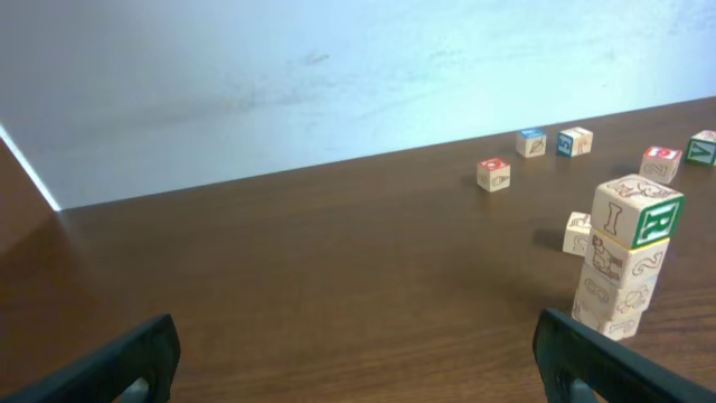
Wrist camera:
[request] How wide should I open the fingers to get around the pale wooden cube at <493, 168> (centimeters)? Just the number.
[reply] 3.9
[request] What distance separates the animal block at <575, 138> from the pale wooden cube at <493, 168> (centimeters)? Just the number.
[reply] 14.0
